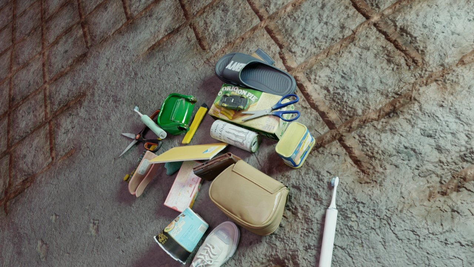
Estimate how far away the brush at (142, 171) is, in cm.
108.5
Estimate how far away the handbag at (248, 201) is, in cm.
88.1
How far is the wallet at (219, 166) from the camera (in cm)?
95.2
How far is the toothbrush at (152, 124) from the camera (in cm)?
116.0
